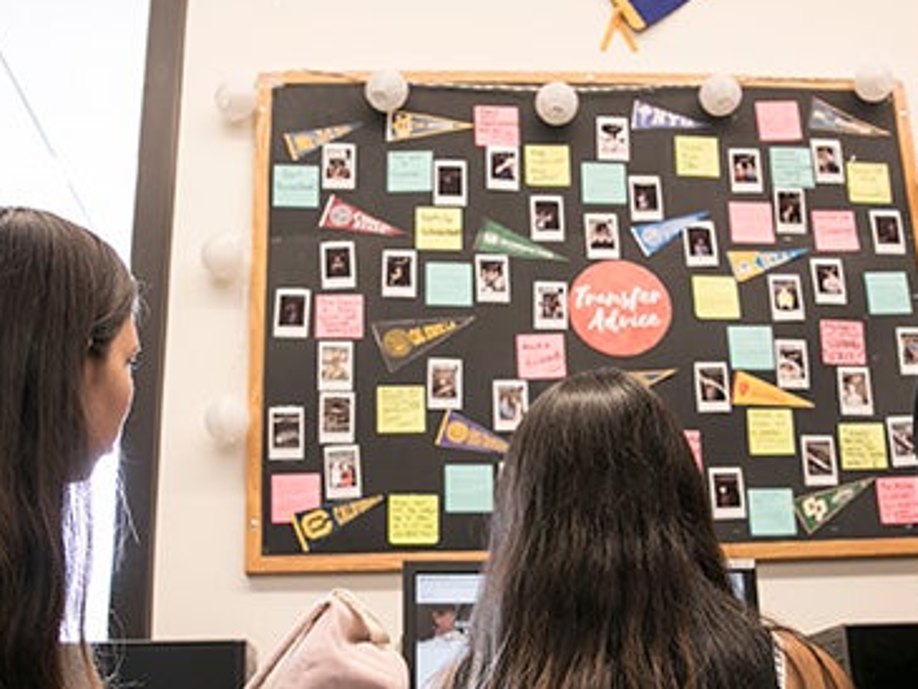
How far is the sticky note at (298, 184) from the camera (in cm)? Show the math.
Edge pixels: (271, 186), (319, 186)
True span: about 8.9 cm
Span in the image = 319 - 271 = 48 px
Focal length: about 1280 px
Depth = focal length * true span / span in the image = 1280 * 8.9 / 48 = 237.3 cm
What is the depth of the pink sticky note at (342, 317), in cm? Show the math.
Edge pixels: (312, 317), (364, 317)
True span: about 9.4 cm
Span in the image = 364 - 312 = 52 px
Depth = focal length * true span / span in the image = 1280 * 9.4 / 52 = 231.4 cm
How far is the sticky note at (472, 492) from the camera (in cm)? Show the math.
Edge pixels: (443, 488), (493, 488)
True span: about 8.7 cm
Span in the image = 493 - 443 = 50 px
Depth = focal length * true span / span in the image = 1280 * 8.7 / 50 = 222.7 cm
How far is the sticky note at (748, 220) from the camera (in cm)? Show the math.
Edge pixels: (728, 223), (773, 223)
True span: about 8.6 cm
Span in the image = 773 - 728 = 45 px
Depth = focal length * true span / span in the image = 1280 * 8.6 / 45 = 244.6 cm
